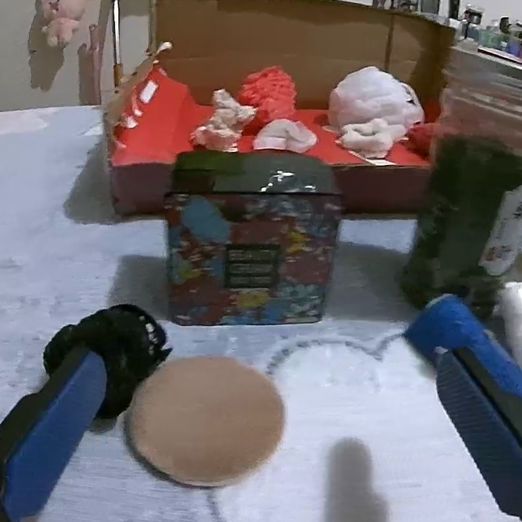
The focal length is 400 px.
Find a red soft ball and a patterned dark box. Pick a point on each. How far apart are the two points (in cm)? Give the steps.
Red soft ball: pixel (267, 89), depth: about 36.4 cm
Patterned dark box: pixel (252, 222), depth: about 15.1 cm
Offset in the image plane: about 13.4 cm
Depth offset = 36.4 - 15.1 = 21.3 cm
Total distance = sqrt(offset in the image plane^2 + depth offset^2) = sqrt(13.4^2 + 21.3^2) = 25.2 cm
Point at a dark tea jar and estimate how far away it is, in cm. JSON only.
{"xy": [500, 110], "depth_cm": 13.5}
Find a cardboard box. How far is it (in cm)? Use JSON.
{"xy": [223, 35], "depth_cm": 41.4}
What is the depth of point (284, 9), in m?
0.407
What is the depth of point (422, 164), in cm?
35.7
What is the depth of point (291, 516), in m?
0.104
